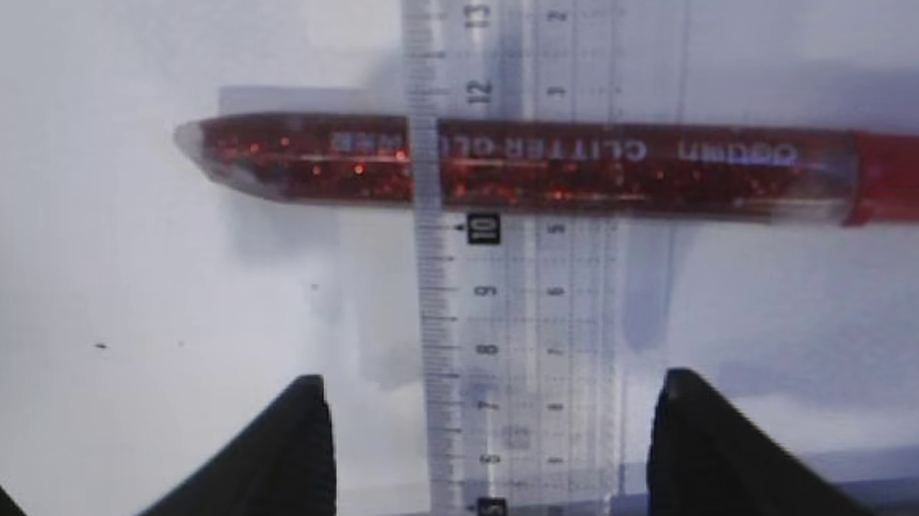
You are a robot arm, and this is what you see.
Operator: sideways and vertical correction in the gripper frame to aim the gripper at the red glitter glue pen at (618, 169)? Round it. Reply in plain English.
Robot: To center the red glitter glue pen at (618, 169) on the tool axis, the gripper moves 0.02 m right and 0.03 m up.
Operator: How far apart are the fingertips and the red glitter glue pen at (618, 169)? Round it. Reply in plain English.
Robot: The red glitter glue pen at (618, 169) sits 0.04 m from the gripper's fingertips.
